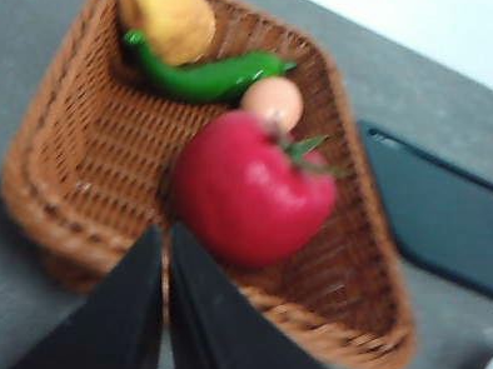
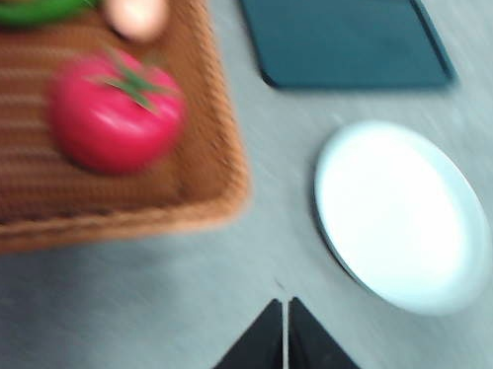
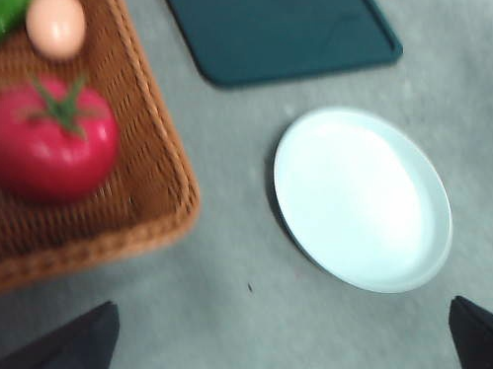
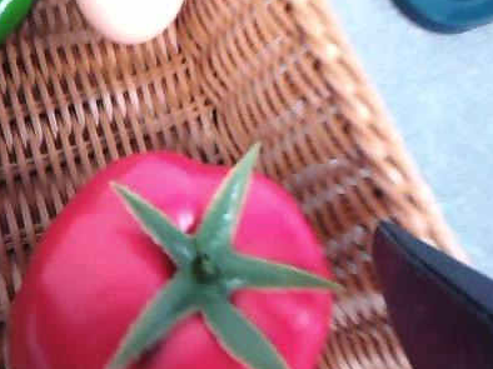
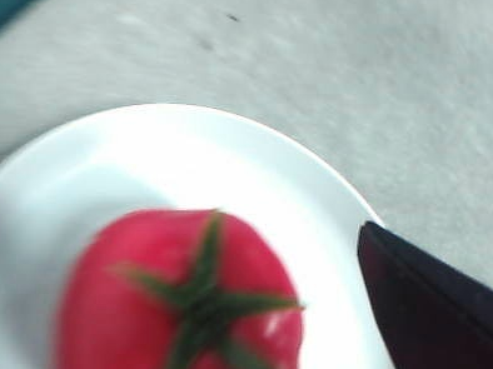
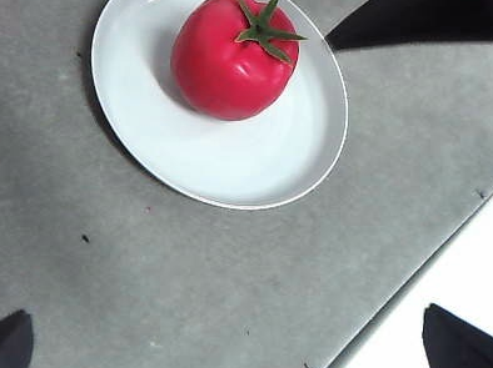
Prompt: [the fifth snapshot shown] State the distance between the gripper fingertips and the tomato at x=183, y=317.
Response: 4.1 cm.

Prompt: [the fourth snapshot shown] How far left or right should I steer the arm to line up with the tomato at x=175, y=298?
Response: Right 0.1 cm.

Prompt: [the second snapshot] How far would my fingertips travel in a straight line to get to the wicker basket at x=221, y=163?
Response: 20.2 cm.

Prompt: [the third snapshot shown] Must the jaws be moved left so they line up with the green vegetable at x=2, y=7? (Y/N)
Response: Y.

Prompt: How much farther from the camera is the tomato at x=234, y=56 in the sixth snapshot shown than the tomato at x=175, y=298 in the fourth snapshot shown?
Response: 21.7 cm.

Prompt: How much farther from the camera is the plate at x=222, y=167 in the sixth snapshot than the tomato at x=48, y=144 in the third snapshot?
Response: 11.3 cm.

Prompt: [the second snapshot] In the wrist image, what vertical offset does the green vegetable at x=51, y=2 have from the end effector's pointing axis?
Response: Up 9.4 cm.

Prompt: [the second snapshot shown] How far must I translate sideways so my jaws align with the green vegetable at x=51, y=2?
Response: Left 17.6 cm.

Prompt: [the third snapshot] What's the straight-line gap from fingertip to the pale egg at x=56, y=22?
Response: 32.9 cm.

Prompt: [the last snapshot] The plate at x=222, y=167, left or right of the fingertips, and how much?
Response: Left 0.6 cm.

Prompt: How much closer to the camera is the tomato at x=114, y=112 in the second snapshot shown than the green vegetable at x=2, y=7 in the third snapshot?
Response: 7.5 cm.

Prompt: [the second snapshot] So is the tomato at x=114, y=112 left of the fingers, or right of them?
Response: Left.

